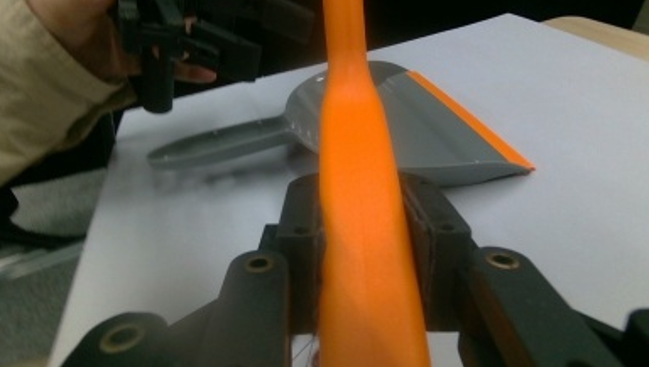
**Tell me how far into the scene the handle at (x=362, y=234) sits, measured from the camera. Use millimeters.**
82

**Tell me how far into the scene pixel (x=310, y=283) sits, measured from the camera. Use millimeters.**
76

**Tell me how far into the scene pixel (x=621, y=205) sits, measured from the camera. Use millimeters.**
215

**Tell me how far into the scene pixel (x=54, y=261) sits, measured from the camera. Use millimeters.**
1222

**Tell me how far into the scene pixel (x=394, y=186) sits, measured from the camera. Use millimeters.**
91

